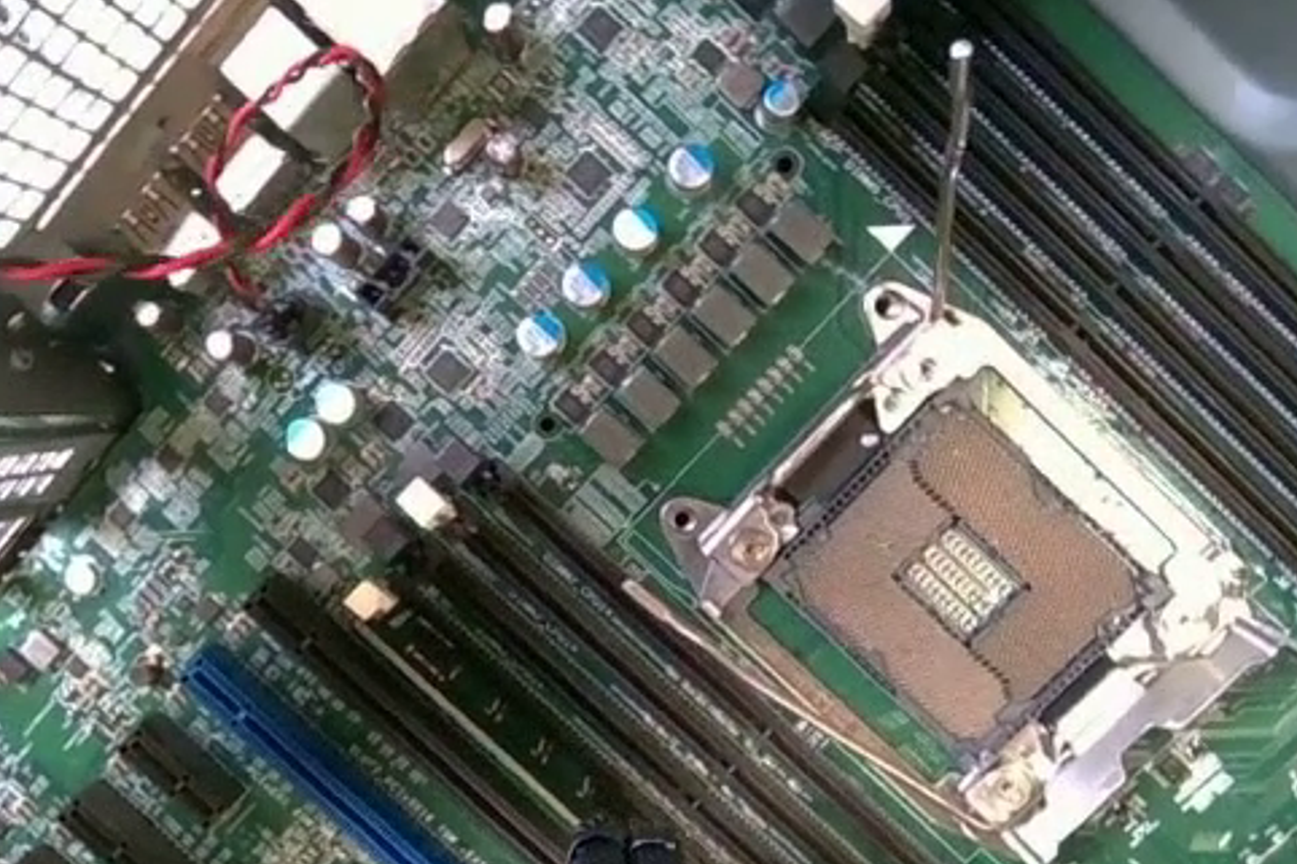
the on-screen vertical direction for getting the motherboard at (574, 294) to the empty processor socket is down
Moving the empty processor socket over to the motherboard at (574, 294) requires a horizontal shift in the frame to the left.
